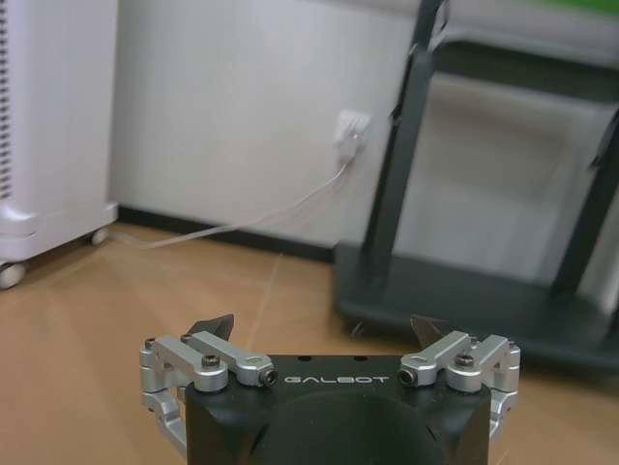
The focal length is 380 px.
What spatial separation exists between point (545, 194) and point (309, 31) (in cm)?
78.4

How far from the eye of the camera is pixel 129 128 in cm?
105.1

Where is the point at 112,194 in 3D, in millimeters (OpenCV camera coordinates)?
(-563, -122, 1107)

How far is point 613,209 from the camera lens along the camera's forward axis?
94.0cm

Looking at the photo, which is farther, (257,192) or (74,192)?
(257,192)

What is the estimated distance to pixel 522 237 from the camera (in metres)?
1.088

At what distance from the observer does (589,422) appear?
62.7 centimetres

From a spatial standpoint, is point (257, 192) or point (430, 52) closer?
point (430, 52)

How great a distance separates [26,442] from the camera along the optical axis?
403 mm

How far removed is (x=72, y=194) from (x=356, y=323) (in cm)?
62.8

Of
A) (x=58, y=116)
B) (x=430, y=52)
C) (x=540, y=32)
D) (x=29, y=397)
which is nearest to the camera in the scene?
(x=29, y=397)

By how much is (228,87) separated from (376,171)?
1.514 feet

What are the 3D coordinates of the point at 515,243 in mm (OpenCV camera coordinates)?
(611, 23, 1093)

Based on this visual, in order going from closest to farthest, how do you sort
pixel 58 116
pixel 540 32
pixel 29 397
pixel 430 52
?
pixel 29 397 → pixel 58 116 → pixel 430 52 → pixel 540 32

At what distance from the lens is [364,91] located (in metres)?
1.003

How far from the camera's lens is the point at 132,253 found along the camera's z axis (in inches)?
36.80

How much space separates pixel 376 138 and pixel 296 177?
0.245 metres

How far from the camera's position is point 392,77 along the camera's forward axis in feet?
3.254

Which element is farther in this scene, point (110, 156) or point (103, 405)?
point (110, 156)

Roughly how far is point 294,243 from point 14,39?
751 millimetres

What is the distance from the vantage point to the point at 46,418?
17.12 inches

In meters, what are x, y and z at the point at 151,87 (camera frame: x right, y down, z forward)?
(-0.415, -0.401, 1.020)

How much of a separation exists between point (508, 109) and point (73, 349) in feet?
3.644
